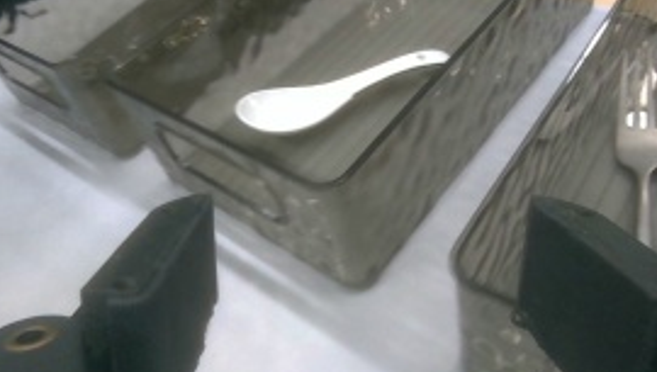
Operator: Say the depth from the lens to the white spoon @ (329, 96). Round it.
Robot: 31 cm
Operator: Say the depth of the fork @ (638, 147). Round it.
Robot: 26 cm
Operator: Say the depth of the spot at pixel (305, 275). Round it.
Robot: 25 cm
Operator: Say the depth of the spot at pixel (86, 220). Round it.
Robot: 31 cm
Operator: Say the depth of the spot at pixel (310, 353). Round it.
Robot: 23 cm
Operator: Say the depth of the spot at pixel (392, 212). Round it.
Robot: 23 cm
